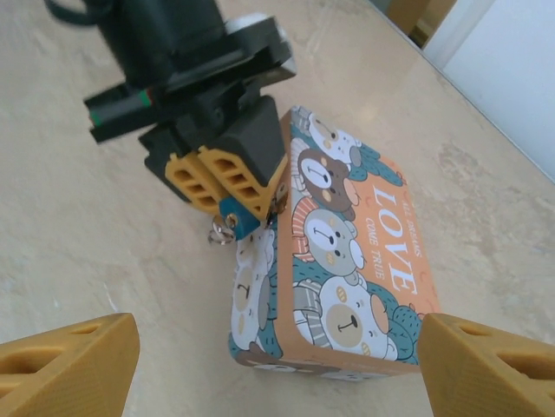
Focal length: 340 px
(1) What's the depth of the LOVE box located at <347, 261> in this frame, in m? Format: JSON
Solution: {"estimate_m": 0.206}
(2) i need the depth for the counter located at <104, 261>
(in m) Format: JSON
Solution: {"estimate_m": 0.257}
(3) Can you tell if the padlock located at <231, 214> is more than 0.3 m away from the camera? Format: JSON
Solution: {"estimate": false}
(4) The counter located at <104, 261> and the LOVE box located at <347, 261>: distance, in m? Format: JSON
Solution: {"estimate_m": 0.180}
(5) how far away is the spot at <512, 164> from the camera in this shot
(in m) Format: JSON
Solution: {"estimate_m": 0.509}
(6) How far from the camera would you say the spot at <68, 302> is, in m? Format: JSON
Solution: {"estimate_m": 0.234}
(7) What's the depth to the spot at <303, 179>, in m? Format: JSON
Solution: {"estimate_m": 0.218}
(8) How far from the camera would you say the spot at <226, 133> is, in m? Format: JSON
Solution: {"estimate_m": 0.155}
